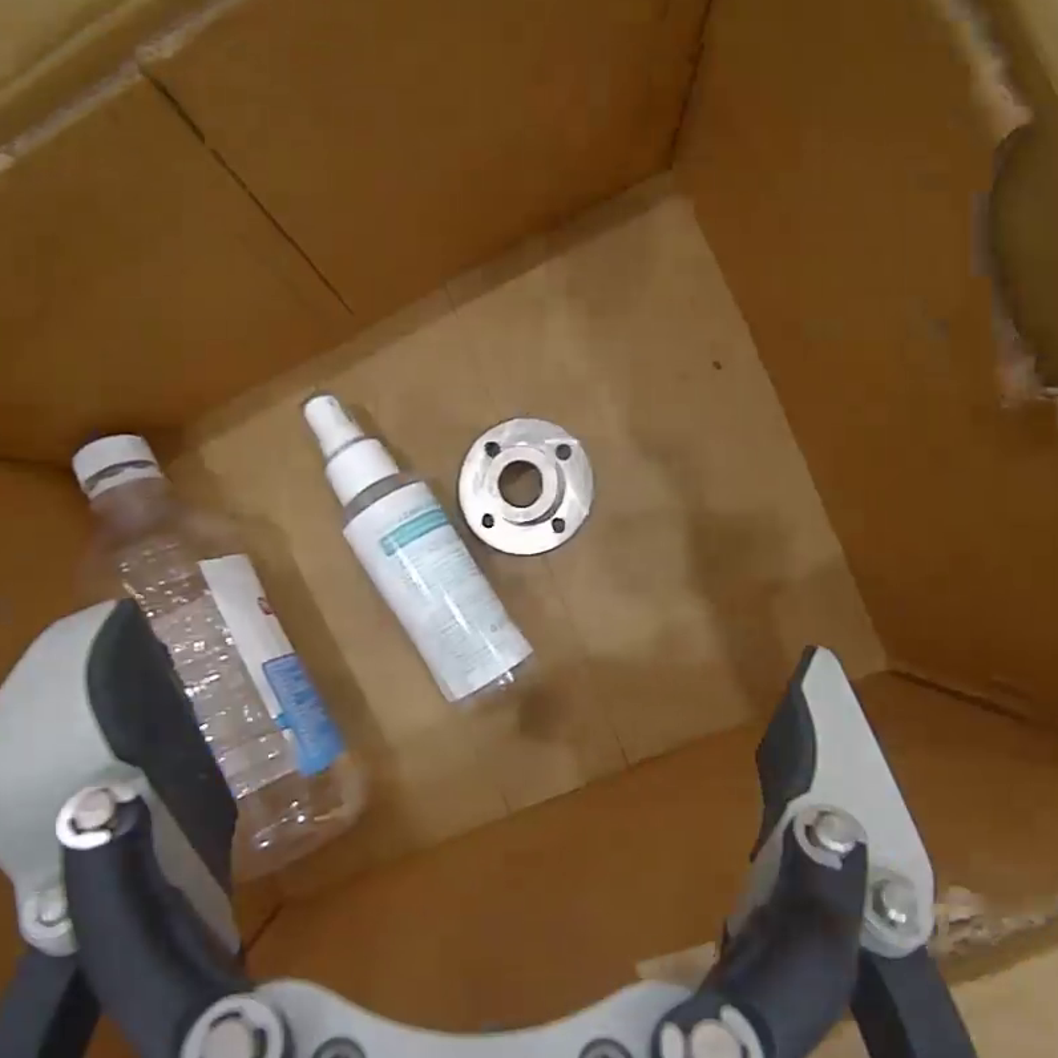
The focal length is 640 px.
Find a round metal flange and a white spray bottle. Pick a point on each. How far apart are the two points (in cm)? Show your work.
Round metal flange: at (527, 483), depth ≈ 26.8 cm
White spray bottle: at (416, 556), depth ≈ 24.2 cm
Offset across the image ≈ 5.5 cm
Depth offset = 26.8 - 24.2 = 2.6 cm
Straight-line distance = √(offset across the image² + depth offset²) = √(5.5² + 2.6²) = 6.1 cm
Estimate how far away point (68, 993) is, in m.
0.07
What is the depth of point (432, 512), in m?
0.25
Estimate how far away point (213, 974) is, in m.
0.07
